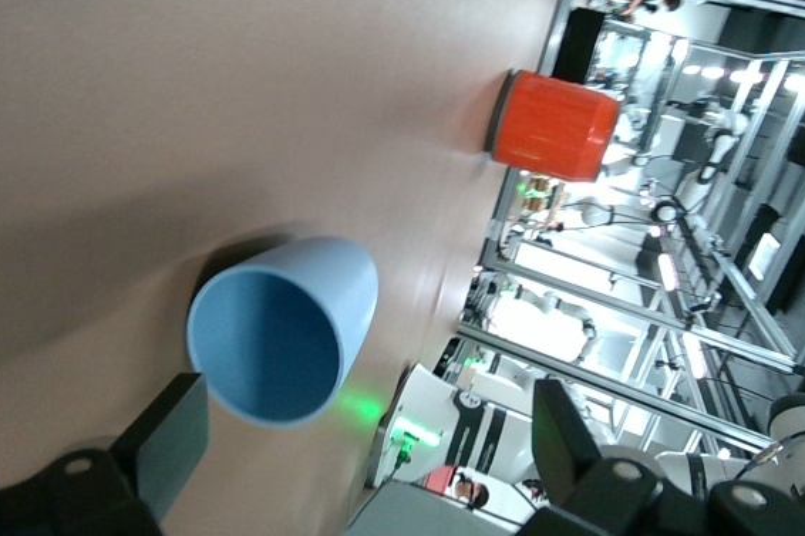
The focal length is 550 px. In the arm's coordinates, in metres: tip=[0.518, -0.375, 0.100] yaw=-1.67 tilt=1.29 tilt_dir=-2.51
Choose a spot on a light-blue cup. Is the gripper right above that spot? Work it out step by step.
Light-blue cup: pixel (279, 323)
Where the gripper would land: (84, 288)
Error right in the picture ≈ 0.055 m
Error up in the picture ≈ -0.109 m
Picture right, in the arm's axes = (cos(yaw), sin(yaw)) = (cos(-1.67), sin(-1.67)) = (-0.099, -0.995)
Picture up, in the arm's axes = (-sin(yaw), cos(yaw)) = (0.995, -0.099)
Move = error right × picture right + error up × picture up = 0.055 × (-0.099, -0.995) + (-0.109) × (0.995, -0.099) = (-0.114, -0.044) m
Target = tip + move = (0.518, -0.375) + (-0.114, -0.044) = (0.404, -0.419) m
Distance to move = √((-0.114)² + (-0.044)²) = 0.122 m
Lined up (within 0.02 m)? 0.122 ≥ 0.02, so no
